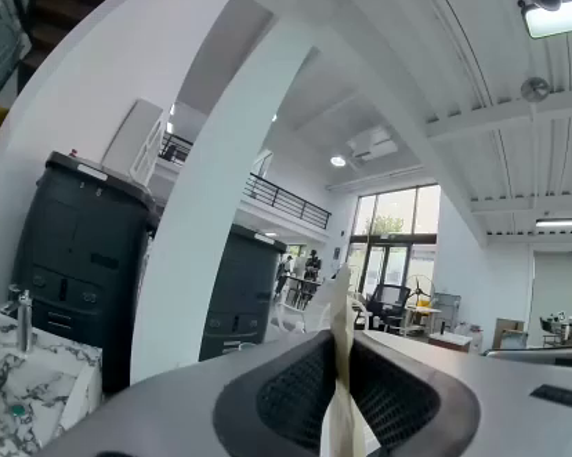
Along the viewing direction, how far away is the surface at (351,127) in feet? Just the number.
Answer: 17.2
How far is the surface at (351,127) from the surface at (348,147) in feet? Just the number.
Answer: 2.9
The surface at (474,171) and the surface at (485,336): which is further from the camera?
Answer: surface at (485,336)
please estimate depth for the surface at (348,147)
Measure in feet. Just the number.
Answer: 19.9
